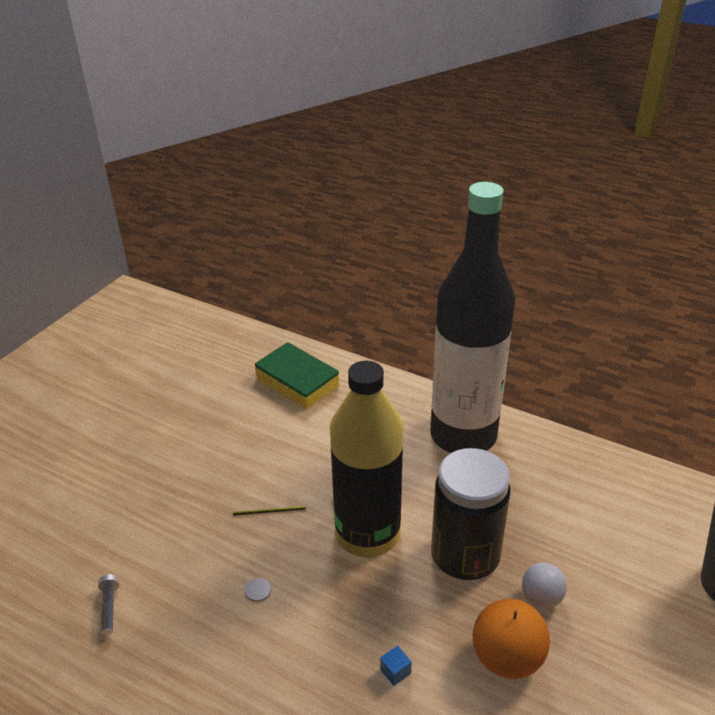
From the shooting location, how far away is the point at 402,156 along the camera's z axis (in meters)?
3.185

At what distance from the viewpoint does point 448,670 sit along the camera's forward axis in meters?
0.680

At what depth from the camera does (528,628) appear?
0.646 meters

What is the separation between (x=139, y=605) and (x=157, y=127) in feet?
9.255

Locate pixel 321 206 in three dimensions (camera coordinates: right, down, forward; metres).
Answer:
(-0.130, -0.541, 2.871)

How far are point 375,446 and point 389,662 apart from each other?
0.588 feet

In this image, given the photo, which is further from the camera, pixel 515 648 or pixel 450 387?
pixel 450 387

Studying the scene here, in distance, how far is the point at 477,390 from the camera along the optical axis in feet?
2.681

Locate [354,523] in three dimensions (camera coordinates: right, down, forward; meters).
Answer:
(-0.003, 0.155, 0.745)

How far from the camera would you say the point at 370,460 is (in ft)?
2.263

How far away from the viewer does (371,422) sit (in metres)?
0.677

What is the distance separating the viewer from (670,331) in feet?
7.422

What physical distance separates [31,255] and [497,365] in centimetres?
60.9

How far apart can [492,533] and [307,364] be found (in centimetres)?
34.8

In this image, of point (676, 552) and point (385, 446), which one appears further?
point (676, 552)

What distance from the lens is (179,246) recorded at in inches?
105.19

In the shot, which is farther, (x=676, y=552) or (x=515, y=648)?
(x=676, y=552)

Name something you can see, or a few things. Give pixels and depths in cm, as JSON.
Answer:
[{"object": "ball", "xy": [544, 585], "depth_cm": 70.2}, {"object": "coin", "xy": [257, 589], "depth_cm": 74.4}]
